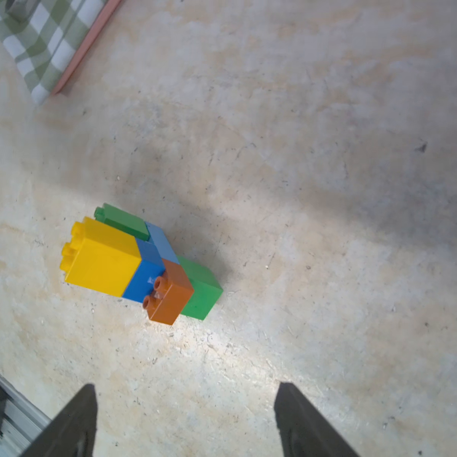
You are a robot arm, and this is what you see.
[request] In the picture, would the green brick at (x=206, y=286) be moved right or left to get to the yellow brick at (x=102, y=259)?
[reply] left
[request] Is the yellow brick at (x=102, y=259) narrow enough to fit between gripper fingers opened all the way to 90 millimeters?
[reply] yes
